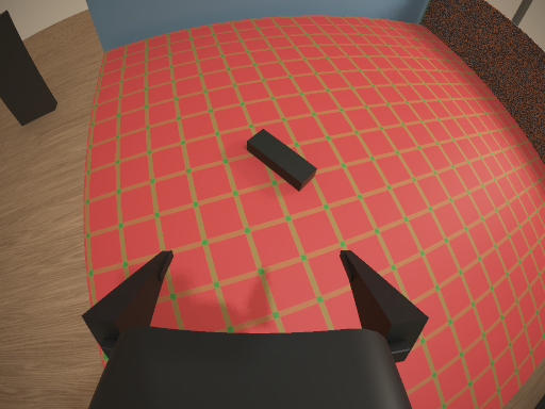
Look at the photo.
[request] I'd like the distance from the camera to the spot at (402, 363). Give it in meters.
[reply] 0.265
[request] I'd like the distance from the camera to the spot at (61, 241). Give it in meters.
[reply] 1.207
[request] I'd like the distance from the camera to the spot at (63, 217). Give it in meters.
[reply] 1.270
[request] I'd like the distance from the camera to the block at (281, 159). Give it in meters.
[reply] 0.356
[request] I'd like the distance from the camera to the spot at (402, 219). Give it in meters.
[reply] 0.354
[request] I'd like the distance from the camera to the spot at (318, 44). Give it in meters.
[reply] 0.544
